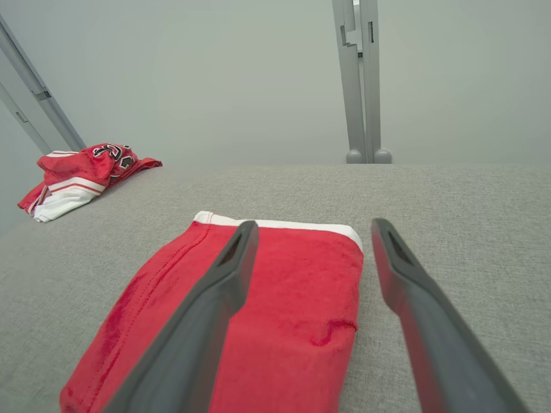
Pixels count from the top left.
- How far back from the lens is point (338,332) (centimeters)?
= 16.5
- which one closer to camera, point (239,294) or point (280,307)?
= point (239,294)
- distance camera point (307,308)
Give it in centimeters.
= 17.1
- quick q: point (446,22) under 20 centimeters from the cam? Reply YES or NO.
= NO
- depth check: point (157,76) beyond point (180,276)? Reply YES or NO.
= YES
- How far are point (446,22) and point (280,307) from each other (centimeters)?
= 55.4
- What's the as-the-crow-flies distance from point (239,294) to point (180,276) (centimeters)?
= 13.1
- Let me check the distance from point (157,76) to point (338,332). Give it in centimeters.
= 81.0
